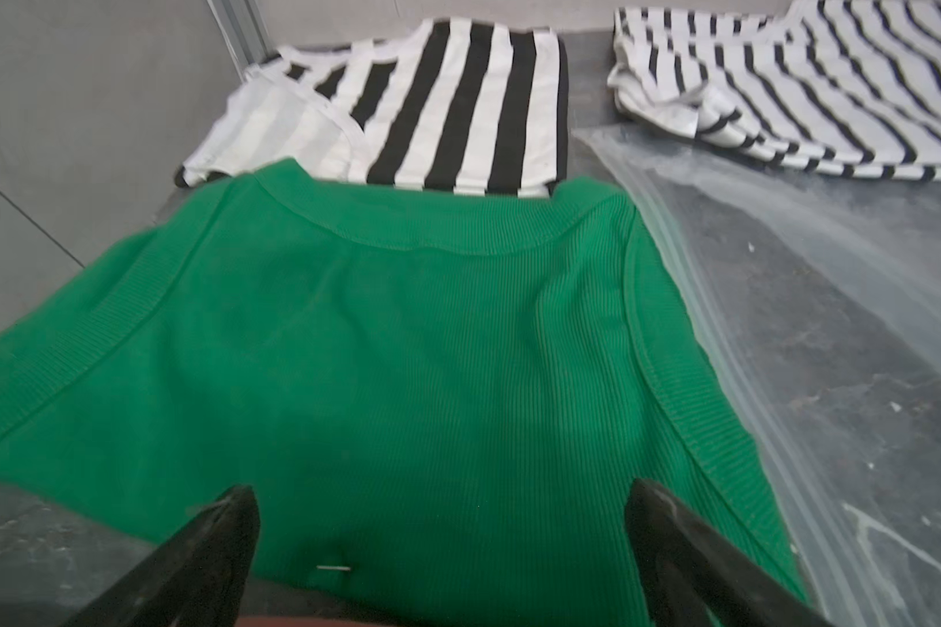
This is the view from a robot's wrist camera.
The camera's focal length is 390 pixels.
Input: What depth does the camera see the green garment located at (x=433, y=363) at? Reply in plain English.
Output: Roughly 16.1 cm from the viewpoint.
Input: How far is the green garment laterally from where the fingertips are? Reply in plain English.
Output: Probably 0.3 cm to the left.
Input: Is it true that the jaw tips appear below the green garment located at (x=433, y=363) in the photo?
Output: Yes.
